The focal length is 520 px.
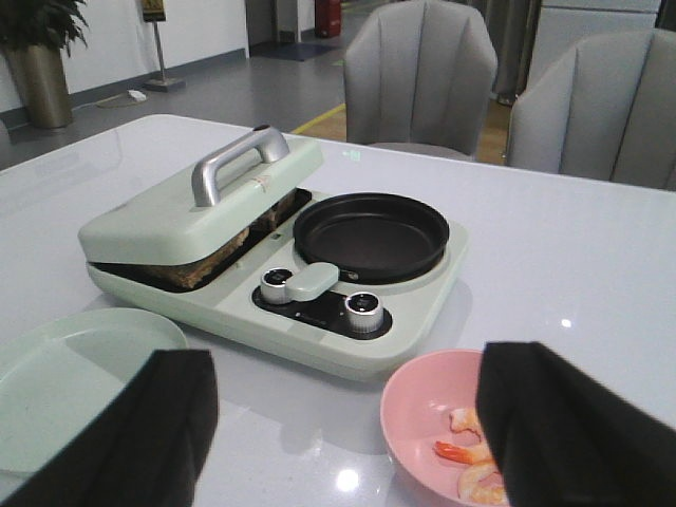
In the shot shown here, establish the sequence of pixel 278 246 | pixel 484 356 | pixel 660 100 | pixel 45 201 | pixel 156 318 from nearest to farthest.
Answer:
pixel 484 356 < pixel 156 318 < pixel 278 246 < pixel 45 201 < pixel 660 100

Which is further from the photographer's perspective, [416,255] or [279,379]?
[416,255]

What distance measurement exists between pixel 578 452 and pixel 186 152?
0.955 m

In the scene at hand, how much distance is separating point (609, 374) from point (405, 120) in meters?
1.437

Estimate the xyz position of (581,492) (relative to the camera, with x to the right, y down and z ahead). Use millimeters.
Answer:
(31, 32, 66)

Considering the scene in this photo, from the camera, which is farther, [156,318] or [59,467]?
[156,318]

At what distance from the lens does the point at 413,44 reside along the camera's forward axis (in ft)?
5.617

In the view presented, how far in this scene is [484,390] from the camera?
101 millimetres

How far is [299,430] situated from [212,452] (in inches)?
2.69

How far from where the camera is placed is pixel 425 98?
1.752m

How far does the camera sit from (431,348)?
1.631 ft

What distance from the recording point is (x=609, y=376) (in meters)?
0.466

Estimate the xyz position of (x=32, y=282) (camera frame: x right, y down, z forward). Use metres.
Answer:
(-0.349, 0.047, 0.604)

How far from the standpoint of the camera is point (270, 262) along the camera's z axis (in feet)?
1.714

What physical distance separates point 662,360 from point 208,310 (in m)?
0.418

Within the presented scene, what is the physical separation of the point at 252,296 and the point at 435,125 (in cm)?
142.9

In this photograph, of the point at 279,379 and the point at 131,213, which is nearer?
the point at 279,379

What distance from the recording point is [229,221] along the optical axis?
1.560ft

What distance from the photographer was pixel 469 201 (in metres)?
0.770

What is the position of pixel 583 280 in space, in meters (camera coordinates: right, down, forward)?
(0.281, 0.044, 0.593)

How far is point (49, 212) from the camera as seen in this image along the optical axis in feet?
2.475

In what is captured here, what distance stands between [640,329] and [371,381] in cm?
29.2

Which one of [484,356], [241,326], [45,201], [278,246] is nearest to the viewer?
[484,356]
